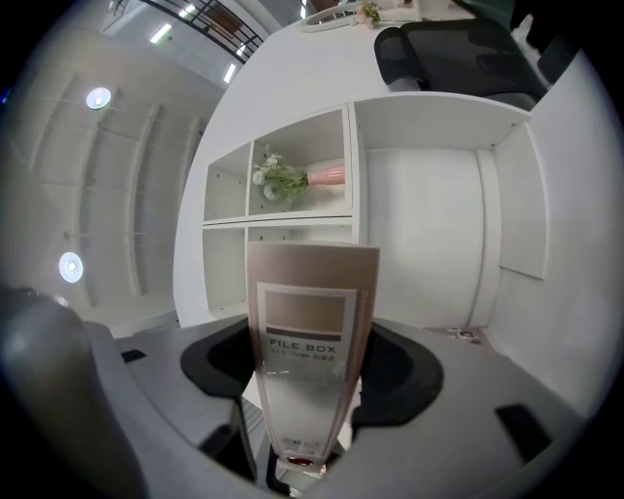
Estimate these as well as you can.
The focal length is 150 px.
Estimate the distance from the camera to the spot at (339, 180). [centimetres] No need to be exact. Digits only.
39
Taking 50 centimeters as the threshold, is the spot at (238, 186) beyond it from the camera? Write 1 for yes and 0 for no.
1
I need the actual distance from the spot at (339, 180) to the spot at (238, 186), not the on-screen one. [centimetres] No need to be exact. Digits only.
57
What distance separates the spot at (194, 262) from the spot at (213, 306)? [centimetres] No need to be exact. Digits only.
80
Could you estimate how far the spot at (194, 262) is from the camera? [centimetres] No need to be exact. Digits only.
113
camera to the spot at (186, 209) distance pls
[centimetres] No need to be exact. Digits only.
121
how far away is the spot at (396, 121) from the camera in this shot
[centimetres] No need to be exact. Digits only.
30
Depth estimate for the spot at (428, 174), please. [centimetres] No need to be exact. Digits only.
40
